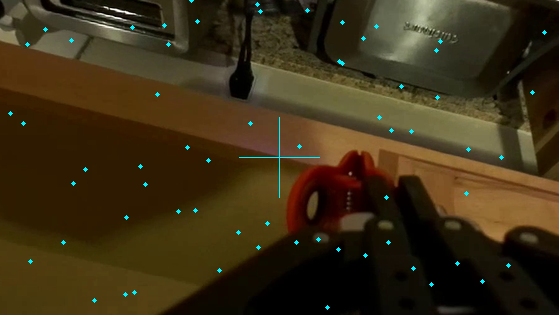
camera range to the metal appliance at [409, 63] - 67.8 centimetres
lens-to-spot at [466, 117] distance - 79.2 centimetres
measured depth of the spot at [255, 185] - 34.4 centimetres
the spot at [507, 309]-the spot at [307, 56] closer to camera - The spot at [507, 309]
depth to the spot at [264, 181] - 33.8 centimetres
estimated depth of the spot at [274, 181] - 33.6 centimetres
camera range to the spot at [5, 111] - 33.7 centimetres
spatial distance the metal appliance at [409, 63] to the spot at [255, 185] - 42.6 centimetres
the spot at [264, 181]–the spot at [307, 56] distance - 49.9 centimetres
